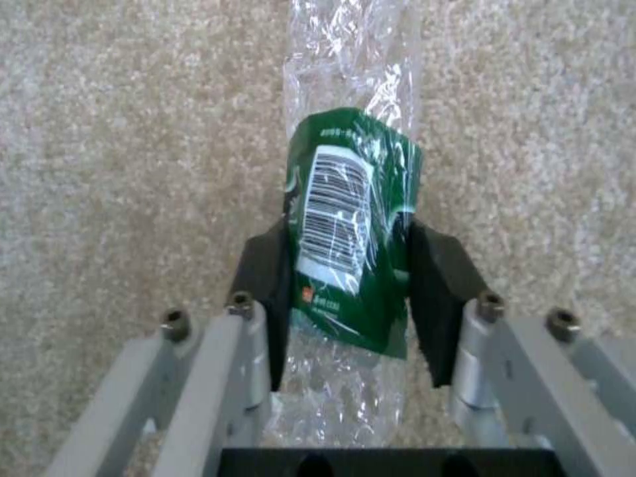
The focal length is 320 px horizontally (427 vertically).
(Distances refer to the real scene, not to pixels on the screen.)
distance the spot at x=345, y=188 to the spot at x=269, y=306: 40 mm.
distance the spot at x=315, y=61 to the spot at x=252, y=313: 82 mm.
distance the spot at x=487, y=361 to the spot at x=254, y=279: 65 mm.
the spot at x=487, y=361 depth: 80 mm.
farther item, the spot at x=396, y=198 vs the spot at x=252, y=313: The spot at x=396, y=198.
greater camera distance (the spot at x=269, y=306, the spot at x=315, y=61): The spot at x=315, y=61.
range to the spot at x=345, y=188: 108 mm.
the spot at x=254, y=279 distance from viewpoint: 95 mm.
